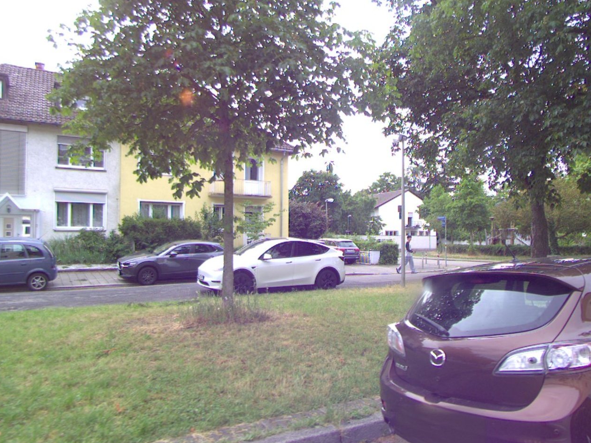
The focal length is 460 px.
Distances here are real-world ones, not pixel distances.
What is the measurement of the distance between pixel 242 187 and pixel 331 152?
829 inches

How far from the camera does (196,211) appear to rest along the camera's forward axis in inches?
1024

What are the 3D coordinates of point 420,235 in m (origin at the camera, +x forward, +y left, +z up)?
(66.03, -17.90, -1.96)

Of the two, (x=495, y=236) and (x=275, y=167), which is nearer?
(x=275, y=167)

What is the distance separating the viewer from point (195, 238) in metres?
22.9

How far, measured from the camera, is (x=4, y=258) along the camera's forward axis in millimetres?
14934

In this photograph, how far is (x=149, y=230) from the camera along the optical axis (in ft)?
74.0

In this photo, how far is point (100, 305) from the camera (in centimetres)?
1035

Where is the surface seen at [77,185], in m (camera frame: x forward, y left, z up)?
(23.31, 10.91, 1.76)

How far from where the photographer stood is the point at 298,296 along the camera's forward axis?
36.3ft

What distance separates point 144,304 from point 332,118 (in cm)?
612

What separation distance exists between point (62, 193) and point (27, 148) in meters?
2.53

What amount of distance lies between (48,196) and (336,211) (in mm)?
41611

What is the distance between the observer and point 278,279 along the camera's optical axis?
13.6m

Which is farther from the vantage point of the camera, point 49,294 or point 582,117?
point 49,294

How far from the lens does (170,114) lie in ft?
24.8

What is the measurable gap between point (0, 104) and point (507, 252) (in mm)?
37552

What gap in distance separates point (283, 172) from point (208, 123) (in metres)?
20.9

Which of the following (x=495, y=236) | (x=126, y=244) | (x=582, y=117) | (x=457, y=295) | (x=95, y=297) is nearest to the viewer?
(x=457, y=295)

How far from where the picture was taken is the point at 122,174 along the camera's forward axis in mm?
24231

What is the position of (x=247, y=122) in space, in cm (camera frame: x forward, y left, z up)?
(719, 75, 147)

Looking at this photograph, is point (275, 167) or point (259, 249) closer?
point (259, 249)

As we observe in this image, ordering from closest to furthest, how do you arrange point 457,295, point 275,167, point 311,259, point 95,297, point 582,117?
point 457,295 < point 582,117 < point 95,297 < point 311,259 < point 275,167
